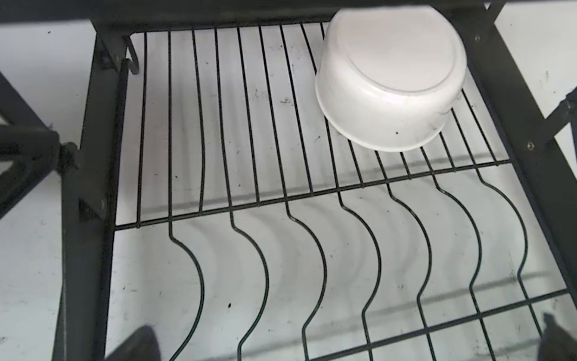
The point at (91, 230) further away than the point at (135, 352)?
Yep

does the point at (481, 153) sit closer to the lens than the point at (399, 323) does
Nope

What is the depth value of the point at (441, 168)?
Approximately 286 mm

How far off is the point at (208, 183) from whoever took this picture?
Approximately 289 mm

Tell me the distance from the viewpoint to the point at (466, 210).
Approximately 278 mm

